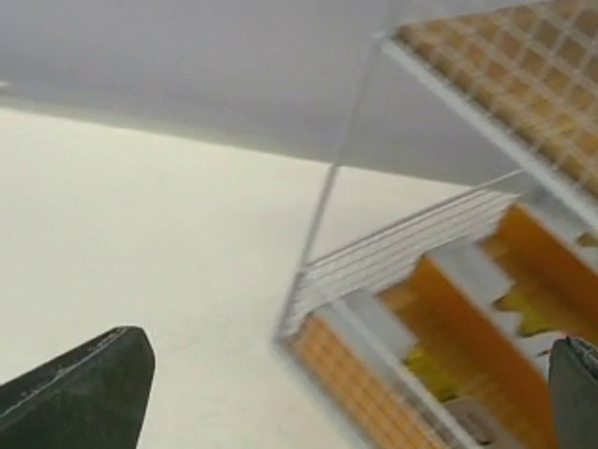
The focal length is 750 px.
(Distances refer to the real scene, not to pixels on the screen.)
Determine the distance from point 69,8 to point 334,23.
approx. 211 mm
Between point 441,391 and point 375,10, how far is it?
approx. 337 mm
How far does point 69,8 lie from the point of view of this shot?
approx. 616 mm
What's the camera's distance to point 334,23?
approx. 635 mm
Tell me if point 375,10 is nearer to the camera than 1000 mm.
yes
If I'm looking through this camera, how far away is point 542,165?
approx. 306 mm
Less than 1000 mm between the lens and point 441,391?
yes
